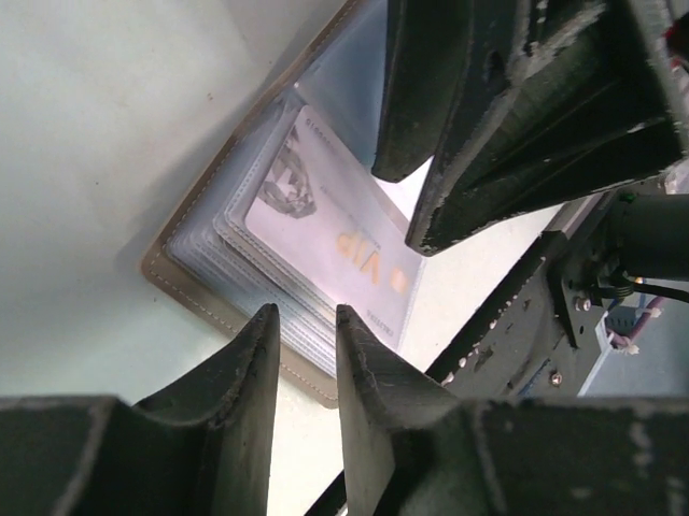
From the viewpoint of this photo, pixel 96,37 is 5 in away.
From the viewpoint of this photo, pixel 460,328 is 10 in away.
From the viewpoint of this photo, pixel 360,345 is 4 in away.
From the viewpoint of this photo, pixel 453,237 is 6 in away.
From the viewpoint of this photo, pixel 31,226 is 5 in away.
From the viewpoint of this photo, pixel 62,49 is 5 in away.
